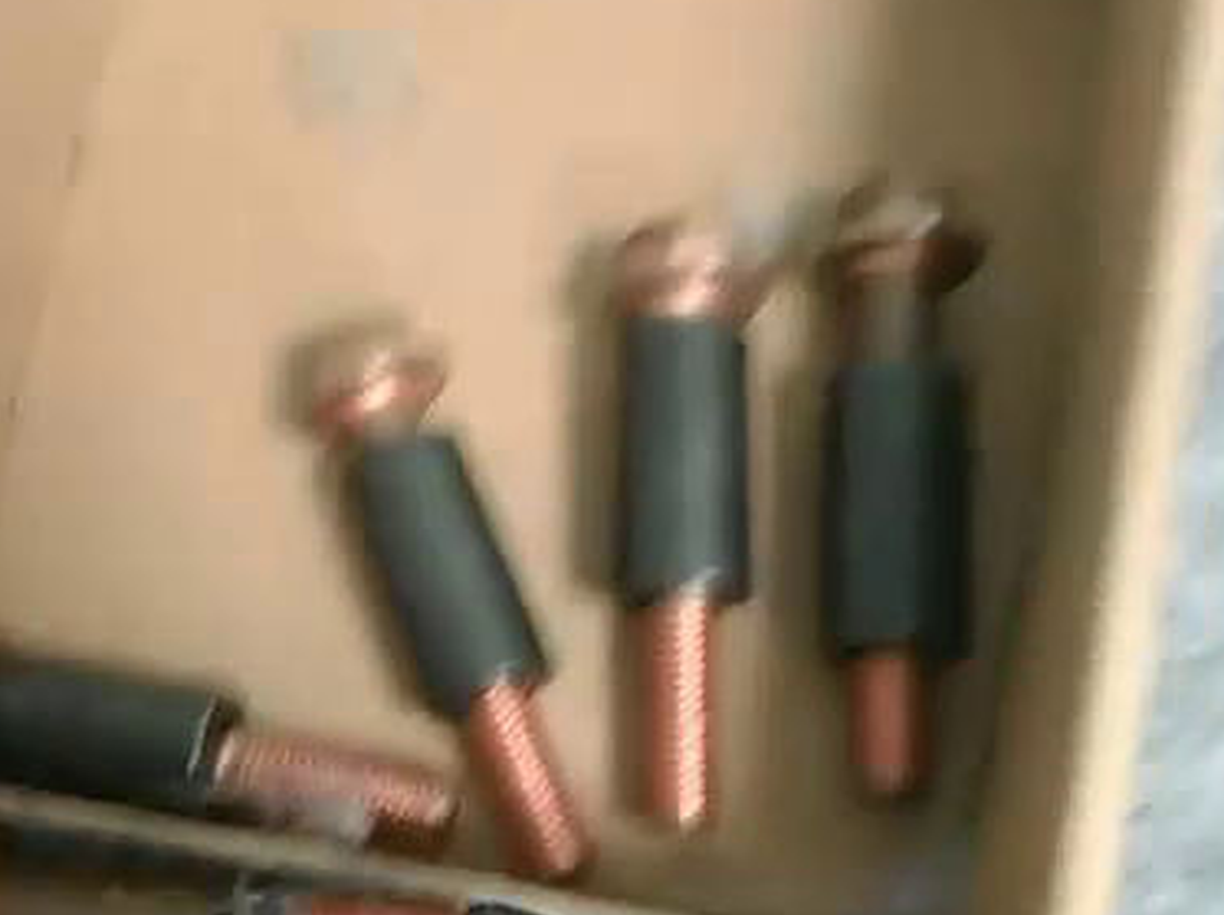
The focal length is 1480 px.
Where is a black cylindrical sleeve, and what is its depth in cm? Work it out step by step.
Location: (451, 585)
Opposite edges: (387, 440), (490, 684)
Size in pixels = √((490 − 387)² + (684 − 440)²) = 265 px
Actual size ≈ 3.4 cm
Depth = focal length × actual size / size in pixels = 1480 × 3.4 / 265 = 19.0 cm
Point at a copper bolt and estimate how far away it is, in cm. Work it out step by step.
Location: (369, 798)
Opposite edges: (213, 761), (453, 817)
Size in pixels = √((453 − 213)² + (817 − 761)²) = 246 px
Actual size ≈ 3.1 cm
Depth = focal length × actual size / size in pixels = 1480 × 3.1 / 246 = 18.7 cm
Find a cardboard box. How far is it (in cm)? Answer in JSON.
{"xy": [149, 126], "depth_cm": 22.2}
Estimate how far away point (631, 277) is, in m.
0.188
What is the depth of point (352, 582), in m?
0.201
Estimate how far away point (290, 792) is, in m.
0.187
